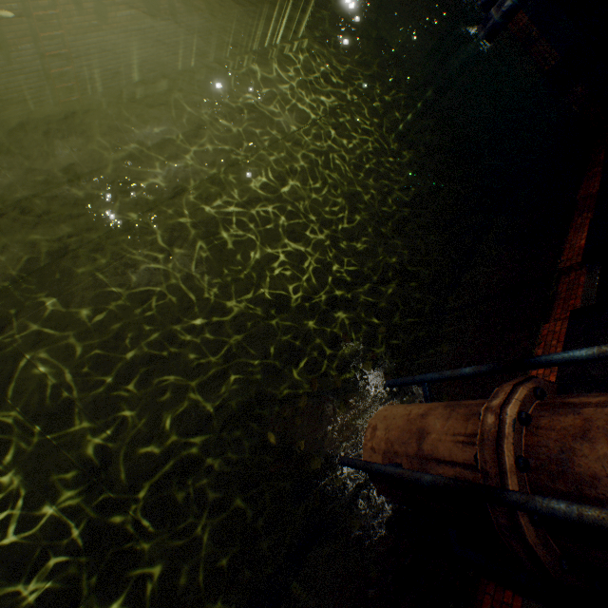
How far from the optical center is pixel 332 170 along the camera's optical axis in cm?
1052

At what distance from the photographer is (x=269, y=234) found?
879 centimetres

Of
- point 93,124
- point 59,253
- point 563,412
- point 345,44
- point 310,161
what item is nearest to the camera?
point 563,412

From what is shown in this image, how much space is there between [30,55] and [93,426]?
6663 millimetres

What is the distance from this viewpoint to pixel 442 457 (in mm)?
2422

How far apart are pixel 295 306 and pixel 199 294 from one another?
2.46 m

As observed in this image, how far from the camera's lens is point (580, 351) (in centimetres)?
204

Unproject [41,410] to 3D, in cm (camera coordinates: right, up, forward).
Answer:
(-462, -188, 535)

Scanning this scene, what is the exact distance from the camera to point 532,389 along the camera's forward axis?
2.16 m

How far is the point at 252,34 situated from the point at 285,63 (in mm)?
1781

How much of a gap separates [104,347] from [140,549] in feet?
12.1

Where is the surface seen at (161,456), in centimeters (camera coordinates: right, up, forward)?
(-279, -298, 594)

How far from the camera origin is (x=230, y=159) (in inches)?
343

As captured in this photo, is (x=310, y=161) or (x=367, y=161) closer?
(x=310, y=161)

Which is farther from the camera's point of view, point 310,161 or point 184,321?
point 310,161

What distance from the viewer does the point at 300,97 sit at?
1073cm

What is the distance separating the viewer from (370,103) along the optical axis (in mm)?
12859

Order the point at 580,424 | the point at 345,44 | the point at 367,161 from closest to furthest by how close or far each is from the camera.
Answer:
the point at 580,424
the point at 367,161
the point at 345,44

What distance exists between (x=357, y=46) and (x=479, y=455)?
54.2ft

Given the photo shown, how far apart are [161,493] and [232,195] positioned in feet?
23.8

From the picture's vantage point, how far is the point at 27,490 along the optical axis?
5027 millimetres

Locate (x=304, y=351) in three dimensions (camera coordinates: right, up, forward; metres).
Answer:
(0.01, -1.22, 7.74)
